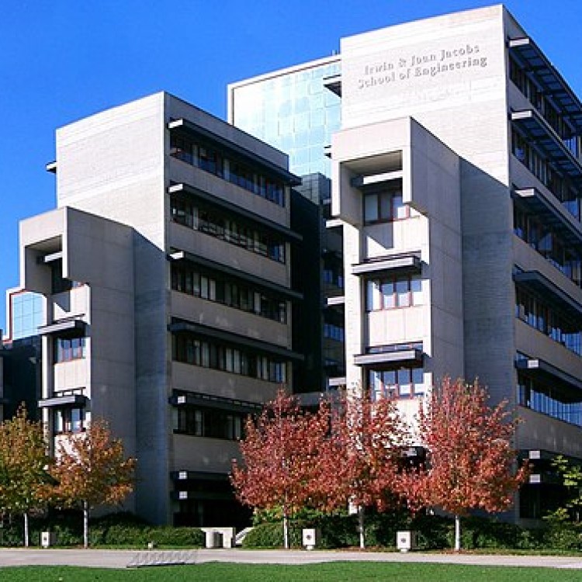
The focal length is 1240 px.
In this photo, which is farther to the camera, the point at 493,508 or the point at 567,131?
the point at 567,131

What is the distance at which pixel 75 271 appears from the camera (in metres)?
62.4

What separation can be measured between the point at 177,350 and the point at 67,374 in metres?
5.84

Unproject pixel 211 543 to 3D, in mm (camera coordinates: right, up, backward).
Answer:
(-3423, -10869, -53281)

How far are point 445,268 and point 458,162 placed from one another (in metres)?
5.87

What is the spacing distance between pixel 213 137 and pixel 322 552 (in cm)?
2857

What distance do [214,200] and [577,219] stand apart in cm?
2138

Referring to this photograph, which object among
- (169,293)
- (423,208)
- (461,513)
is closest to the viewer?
(461,513)

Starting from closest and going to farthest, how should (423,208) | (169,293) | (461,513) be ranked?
(461,513) < (423,208) < (169,293)

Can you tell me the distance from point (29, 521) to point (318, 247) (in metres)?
26.5

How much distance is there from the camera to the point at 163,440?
63719 millimetres

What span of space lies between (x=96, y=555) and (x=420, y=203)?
67.5 feet

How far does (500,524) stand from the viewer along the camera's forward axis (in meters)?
49.1

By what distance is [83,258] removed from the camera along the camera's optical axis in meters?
63.0

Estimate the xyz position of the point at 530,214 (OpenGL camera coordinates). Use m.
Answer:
(12.26, 3.92, -63.44)

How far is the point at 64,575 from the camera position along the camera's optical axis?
34281 millimetres

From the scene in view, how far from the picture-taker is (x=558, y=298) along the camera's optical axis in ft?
214

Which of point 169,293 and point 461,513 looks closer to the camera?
point 461,513

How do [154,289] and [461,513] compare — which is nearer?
[461,513]

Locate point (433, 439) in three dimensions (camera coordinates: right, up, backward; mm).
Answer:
(5506, -5746, -47875)

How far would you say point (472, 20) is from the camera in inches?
2382

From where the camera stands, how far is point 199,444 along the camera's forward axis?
66.2 meters

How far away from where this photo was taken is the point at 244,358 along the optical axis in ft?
235
